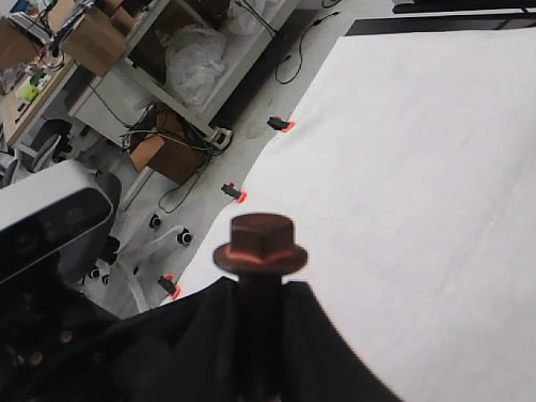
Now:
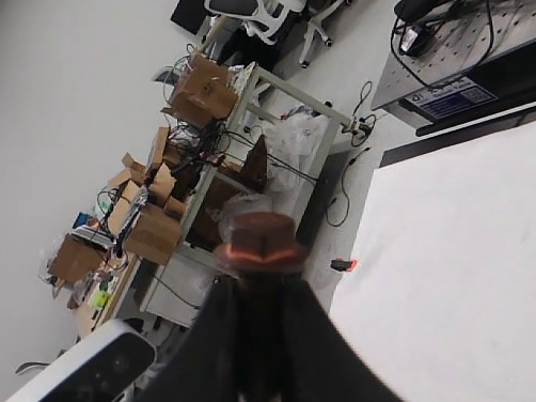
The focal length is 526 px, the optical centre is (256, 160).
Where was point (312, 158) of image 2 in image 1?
[278, 8]
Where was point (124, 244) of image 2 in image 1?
[62, 44]
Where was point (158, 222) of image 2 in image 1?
[102, 31]
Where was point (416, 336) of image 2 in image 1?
[330, 207]
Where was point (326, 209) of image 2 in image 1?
[277, 64]
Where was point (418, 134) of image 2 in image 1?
[394, 10]
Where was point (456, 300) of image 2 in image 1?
[377, 185]
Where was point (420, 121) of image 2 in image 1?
out of view
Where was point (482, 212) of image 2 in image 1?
[431, 107]
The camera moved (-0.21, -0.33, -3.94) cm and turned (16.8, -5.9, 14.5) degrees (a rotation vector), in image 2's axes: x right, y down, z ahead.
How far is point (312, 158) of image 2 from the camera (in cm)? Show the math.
Same point in image 1: (278, 8)
Lens distortion: small
Without the rotation = (278, 8) rotated by (-16.8, 5.9, -14.5) degrees = (312, 157)
Parallax in y = 157 - 158 = -1 px, too small to triangulate
Estimated depth ~ 275.3 cm
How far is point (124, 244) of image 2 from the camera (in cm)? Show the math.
Same point in image 1: (62, 44)
Lens distortion: small
Without the rotation = (62, 44) rotated by (-16.8, 5.9, -14.5) degrees = (120, 243)
Parallax in x = 120 - 124 = -4 px, too small to triangulate
Estimated depth ~ 232.3 cm
